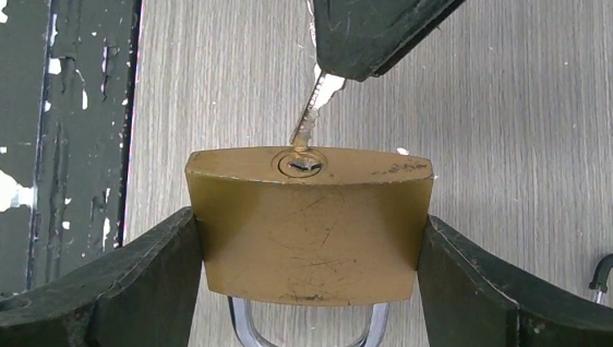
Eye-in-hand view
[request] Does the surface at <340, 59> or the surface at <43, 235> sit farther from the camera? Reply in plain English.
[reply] Comparing the surface at <340, 59> with the surface at <43, 235>, the object at greater depth is the surface at <43, 235>.
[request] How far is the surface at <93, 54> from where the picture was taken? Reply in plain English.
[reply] From where the picture was taken, the surface at <93, 54> is about 0.341 m away.
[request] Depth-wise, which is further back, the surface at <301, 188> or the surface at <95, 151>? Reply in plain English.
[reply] Between the surface at <301, 188> and the surface at <95, 151>, the greater distance from the camera belongs to the surface at <95, 151>.
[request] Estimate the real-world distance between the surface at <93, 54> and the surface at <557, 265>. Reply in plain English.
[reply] The distance separating the surface at <93, 54> and the surface at <557, 265> is roughly 0.357 m.
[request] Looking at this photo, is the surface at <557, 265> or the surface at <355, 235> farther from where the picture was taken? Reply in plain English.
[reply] Between the surface at <355, 235> and the surface at <557, 265>, the one that lies farther from the camera is the surface at <557, 265>.
